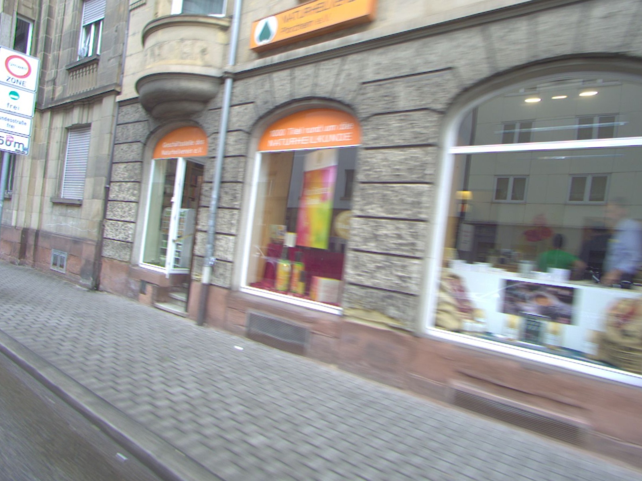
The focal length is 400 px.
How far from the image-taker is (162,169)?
8032 millimetres

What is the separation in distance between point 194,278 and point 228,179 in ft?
5.37

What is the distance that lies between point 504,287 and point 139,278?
6.19 metres

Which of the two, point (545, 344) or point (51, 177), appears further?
point (51, 177)

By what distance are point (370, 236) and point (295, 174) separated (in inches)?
315

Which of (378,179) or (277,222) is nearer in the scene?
(378,179)

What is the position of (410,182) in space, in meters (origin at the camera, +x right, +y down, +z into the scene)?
(0.96, -0.61, 4.30)

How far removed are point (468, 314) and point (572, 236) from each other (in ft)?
15.1

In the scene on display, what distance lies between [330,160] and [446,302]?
244 cm

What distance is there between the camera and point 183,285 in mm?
7335

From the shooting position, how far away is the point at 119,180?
804 centimetres

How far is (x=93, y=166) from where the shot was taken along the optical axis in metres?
8.81

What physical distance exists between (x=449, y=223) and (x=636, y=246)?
1.86m

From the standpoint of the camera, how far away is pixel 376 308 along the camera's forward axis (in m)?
4.44

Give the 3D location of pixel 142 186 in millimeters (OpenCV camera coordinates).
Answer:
(-3466, -1015, 7667)

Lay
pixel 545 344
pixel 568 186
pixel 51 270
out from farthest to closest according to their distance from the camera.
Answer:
pixel 51 270, pixel 568 186, pixel 545 344

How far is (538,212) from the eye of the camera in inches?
309

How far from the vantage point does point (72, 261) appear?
8.99m

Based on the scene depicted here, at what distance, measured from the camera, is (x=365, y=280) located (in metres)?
4.53

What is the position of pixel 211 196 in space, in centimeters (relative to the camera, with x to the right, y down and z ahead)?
(-174, -67, 628)

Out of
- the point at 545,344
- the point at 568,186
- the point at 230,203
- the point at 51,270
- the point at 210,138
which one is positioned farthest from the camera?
the point at 51,270

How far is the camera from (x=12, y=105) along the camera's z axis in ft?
22.8
